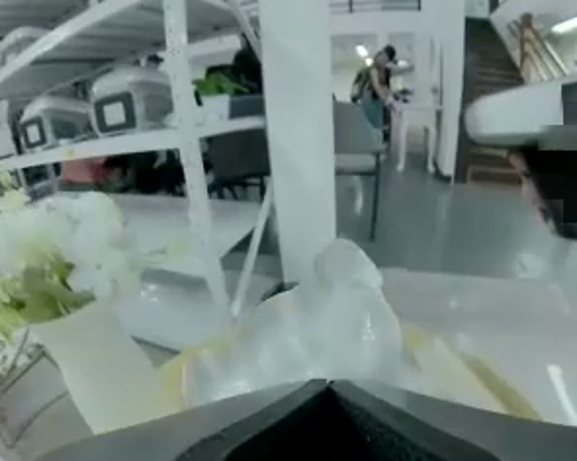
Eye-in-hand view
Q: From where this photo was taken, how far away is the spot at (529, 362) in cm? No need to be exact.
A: 87cm
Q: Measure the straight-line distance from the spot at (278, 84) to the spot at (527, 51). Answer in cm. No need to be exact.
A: 478cm
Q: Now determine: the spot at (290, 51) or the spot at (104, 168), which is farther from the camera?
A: the spot at (104, 168)
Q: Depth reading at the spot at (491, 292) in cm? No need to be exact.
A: 126cm
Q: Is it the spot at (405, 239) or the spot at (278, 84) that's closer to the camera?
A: the spot at (278, 84)
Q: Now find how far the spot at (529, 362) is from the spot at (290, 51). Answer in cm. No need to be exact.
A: 152cm
